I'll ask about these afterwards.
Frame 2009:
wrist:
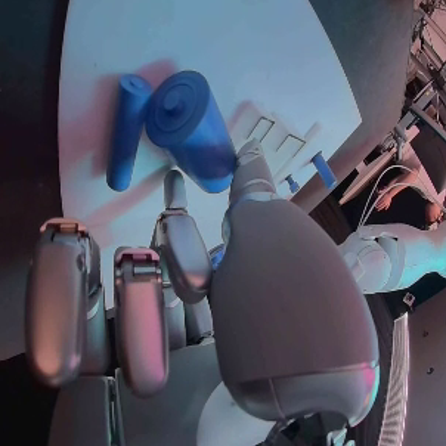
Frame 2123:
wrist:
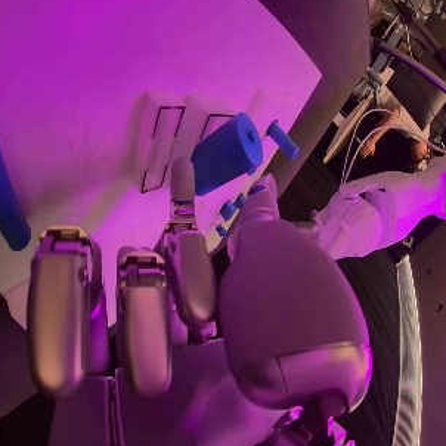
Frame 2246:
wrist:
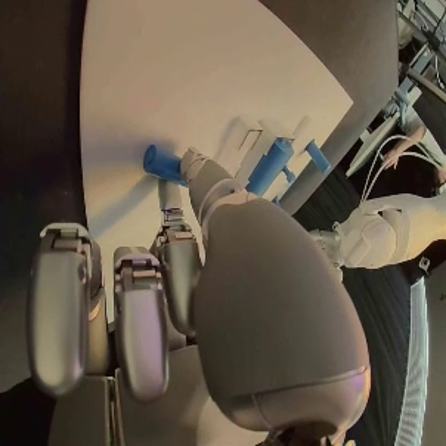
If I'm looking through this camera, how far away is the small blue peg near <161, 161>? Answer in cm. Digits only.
12
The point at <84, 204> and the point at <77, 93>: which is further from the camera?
point at <84, 204>
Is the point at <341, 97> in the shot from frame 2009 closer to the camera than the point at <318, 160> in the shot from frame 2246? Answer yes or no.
yes
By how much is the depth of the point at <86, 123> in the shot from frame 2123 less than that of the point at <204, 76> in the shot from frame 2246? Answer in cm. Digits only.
2
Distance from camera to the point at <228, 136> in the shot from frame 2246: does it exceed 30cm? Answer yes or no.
no
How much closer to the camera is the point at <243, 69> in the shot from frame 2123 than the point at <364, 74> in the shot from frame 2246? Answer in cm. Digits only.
10
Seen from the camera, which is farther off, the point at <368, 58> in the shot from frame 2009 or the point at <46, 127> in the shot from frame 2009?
point at <368, 58> in the shot from frame 2009
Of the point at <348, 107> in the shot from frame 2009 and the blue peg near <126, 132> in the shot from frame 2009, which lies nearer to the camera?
blue peg near <126, 132> in the shot from frame 2009
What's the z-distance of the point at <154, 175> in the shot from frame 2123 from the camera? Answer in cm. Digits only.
13
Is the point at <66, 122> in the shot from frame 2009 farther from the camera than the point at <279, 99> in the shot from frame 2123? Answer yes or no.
no
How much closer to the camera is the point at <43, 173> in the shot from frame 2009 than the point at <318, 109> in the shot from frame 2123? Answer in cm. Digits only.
30
